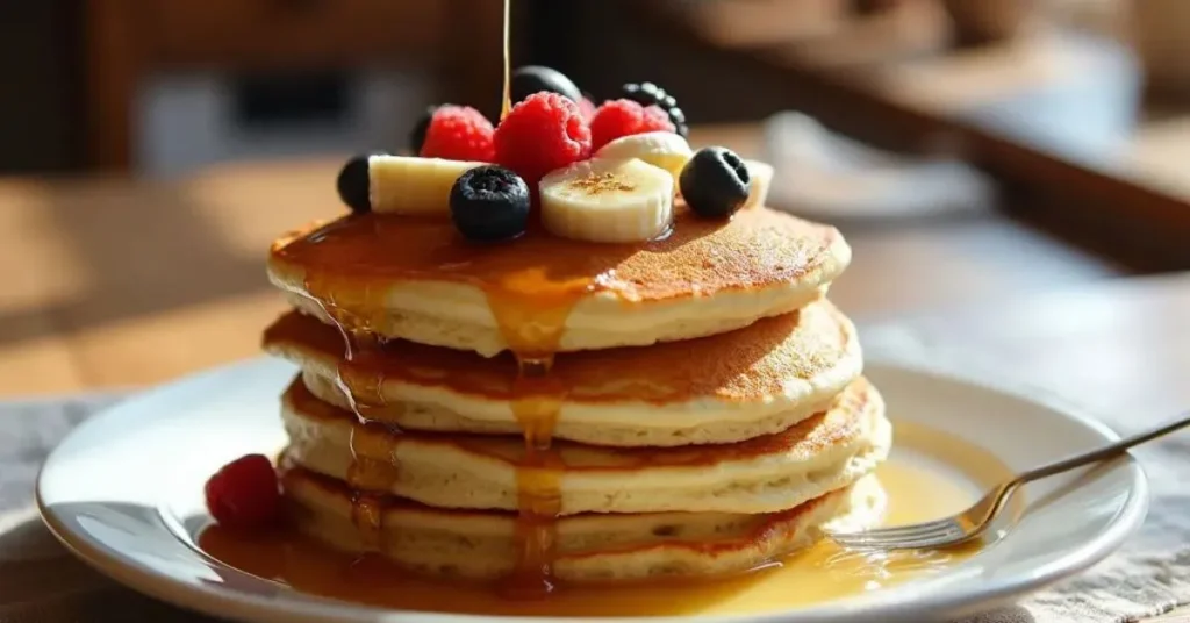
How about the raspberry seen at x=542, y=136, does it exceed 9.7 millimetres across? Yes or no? Yes.
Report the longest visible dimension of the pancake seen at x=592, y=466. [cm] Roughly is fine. 12
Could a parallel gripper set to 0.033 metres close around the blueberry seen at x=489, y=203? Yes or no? Yes.
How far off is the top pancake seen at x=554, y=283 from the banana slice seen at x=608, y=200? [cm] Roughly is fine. 3
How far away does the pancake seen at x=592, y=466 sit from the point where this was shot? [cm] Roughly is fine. 47
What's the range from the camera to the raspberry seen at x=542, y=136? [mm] 495
